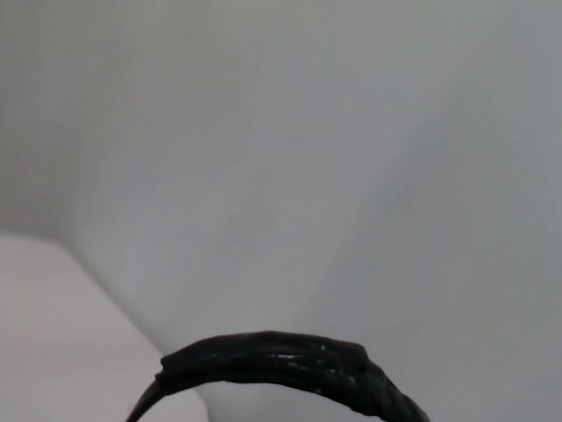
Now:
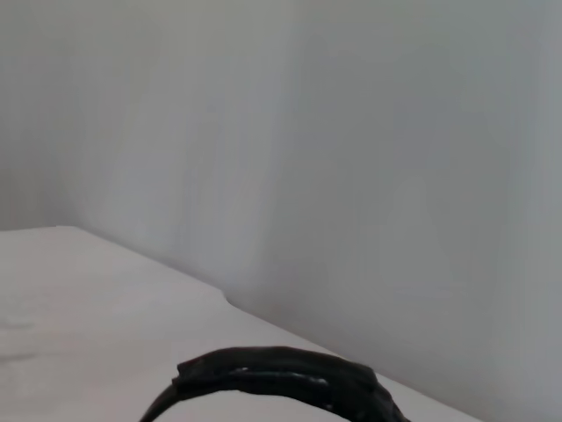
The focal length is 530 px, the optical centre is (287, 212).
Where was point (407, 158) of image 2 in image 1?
[478, 369]
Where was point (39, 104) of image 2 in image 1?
[69, 107]
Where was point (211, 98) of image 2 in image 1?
[267, 193]
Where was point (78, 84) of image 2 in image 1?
[121, 109]
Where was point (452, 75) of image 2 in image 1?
out of view
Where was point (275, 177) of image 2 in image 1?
[312, 309]
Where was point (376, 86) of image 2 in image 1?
[466, 274]
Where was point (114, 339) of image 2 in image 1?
out of view
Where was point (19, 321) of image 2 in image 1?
out of view
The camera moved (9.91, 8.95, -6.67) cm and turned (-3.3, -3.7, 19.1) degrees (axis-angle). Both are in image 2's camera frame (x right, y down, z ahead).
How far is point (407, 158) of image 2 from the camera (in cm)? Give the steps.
Match in image 1: (478, 369)
Lens distortion: small
Corrected for the turn = (478, 369) rotated by (3.3, 3.7, -19.1) degrees = (552, 263)
Disparity in x = 552 - 407 = 145 px
Pixels from centre = 552 - 287 = 265 px
Depth = (focal length * move right - pixels from centre * move ahead) / disparity = (530 * 9.91 - 265 * (-6.67)) / 145 = (5252.3 - (-1767.55)) / 145 = 7019.85 / 145 = 48.4 cm
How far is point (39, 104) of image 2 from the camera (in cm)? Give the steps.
Match in image 1: (69, 107)
Lens distortion: small
Corrected for the turn = (69, 107) rotated by (3.3, 3.7, -19.1) degrees = (79, 149)
Disparity in y = 149 - 104 = 45 px
Pixels from centre = 149 - 212 = -63 px
Depth = (focal length * move down - pixels from centre * move ahead) / disparity = (530 * 8.95 - (-63) * (-6.67)) / 45 = (4743.5 - 420.21) / 45 = 4323.29 / 45 = 96.1 cm
